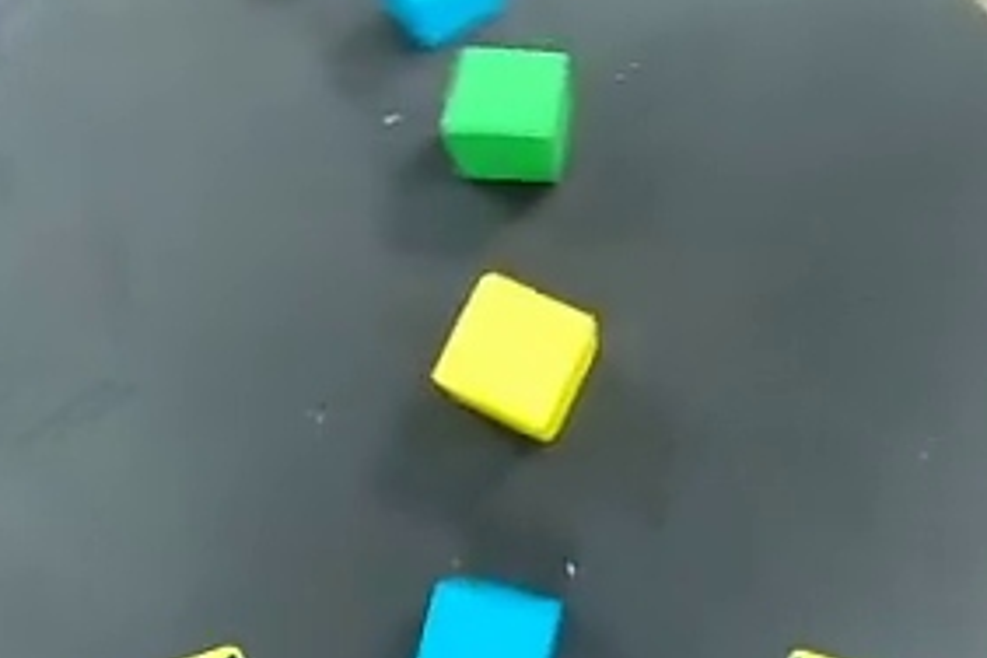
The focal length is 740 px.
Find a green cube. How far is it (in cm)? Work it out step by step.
Pixel: (505, 117)
Opposite edges: (442, 115), (572, 115)
Apparent size = 572 - 442 = 130 px
Actual size ~ 3.6 cm
Distance from the camera = focal length * actual size / apparent size = 740 * 3.6 / 130 = 20.5 cm
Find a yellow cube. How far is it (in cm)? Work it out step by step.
Pixel: (516, 362)
Opposite edges: (456, 328), (580, 385)
Apparent size = sqrt((580 - 456)**2 + (385 - 328)**2) = 136 px
Actual size ~ 3.3 cm
Distance from the camera = focal length * actual size / apparent size = 740 * 3.3 / 136 = 18.0 cm
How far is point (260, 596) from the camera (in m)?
0.205
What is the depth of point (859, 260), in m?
0.201
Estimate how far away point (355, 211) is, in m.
0.225
